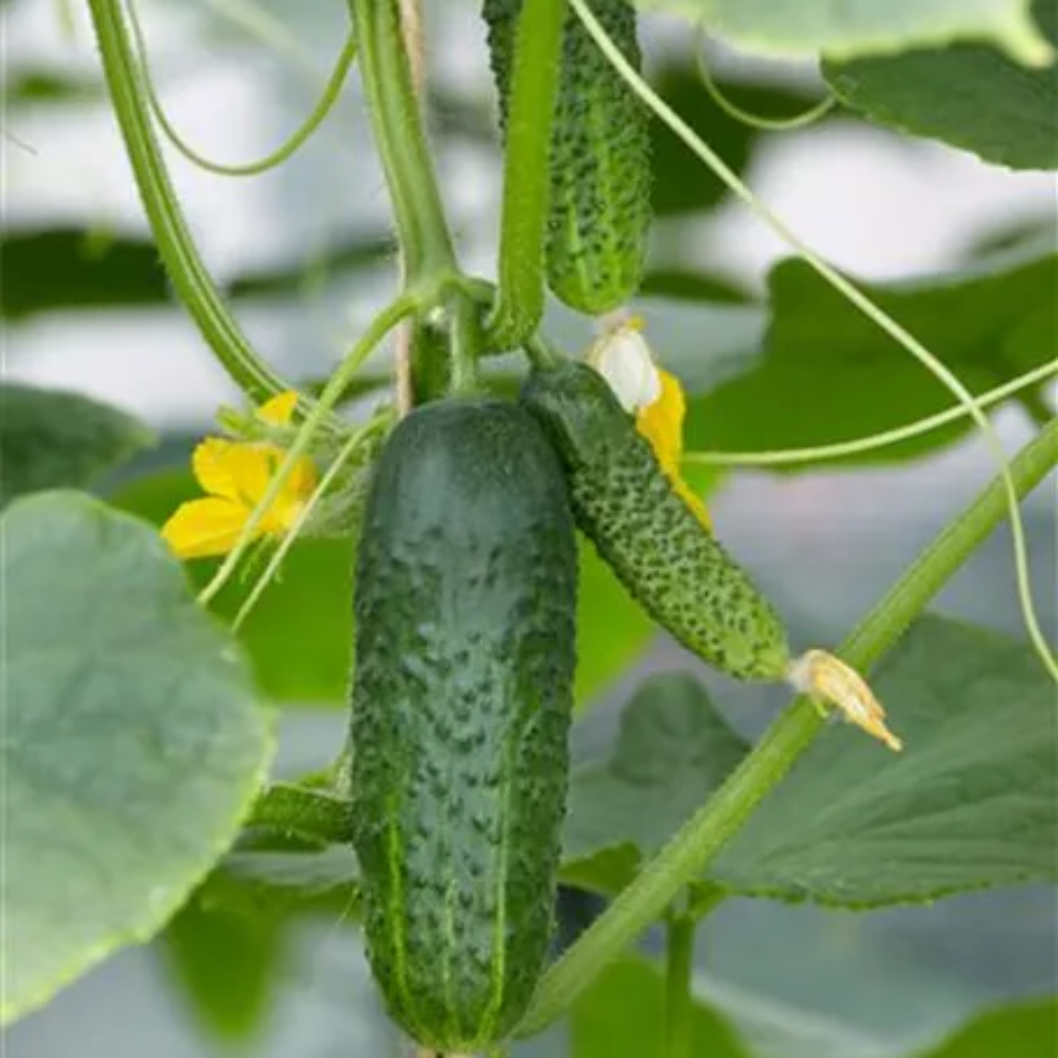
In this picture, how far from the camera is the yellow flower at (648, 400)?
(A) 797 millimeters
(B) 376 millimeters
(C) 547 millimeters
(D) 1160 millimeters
A
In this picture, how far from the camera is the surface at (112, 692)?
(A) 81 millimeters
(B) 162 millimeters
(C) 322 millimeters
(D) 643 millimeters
D
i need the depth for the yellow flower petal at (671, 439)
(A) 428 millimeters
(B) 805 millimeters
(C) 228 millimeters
B
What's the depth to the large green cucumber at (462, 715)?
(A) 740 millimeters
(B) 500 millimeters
A
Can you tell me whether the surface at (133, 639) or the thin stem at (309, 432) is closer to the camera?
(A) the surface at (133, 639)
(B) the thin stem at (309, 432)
A
